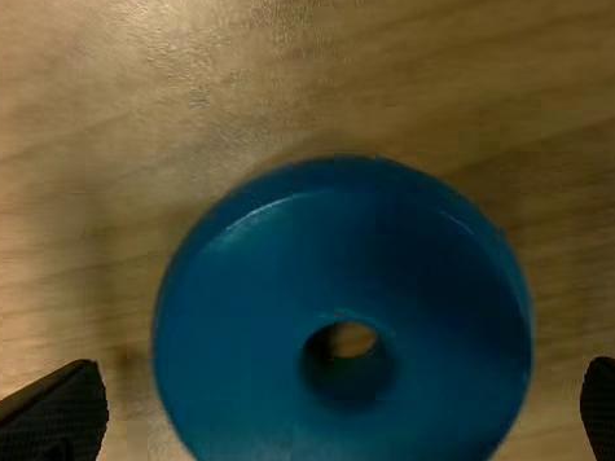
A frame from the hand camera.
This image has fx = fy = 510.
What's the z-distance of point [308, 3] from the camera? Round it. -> The range from the camera to point [308, 3] is 9 centimeters.
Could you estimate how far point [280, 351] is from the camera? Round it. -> The distance from the camera to point [280, 351] is 8 centimeters.
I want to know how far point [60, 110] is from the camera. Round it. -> The camera is separated from point [60, 110] by 9 centimeters.
